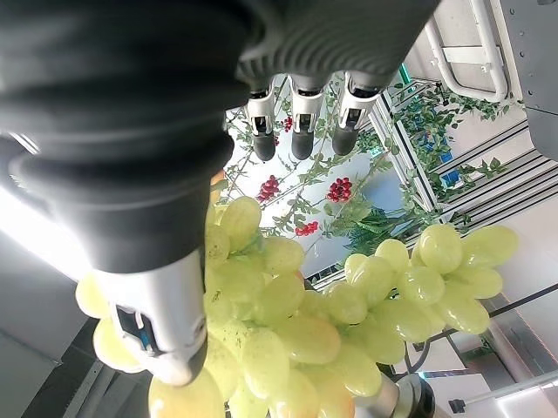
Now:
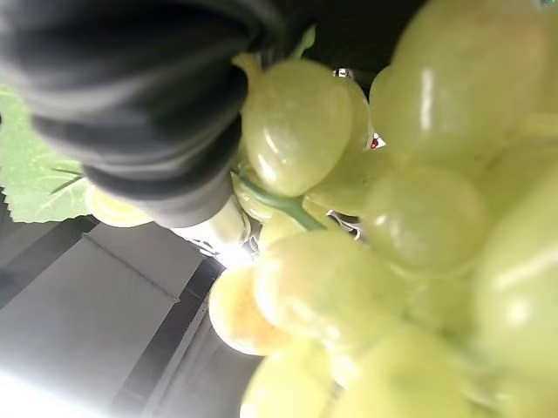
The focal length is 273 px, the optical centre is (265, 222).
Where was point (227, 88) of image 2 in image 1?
moved
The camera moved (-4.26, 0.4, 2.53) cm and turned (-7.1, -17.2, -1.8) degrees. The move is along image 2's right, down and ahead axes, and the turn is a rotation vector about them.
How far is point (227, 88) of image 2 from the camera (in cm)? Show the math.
In image 1: it moved, so can't triangulate
Estimated depth ~ 6.2 cm
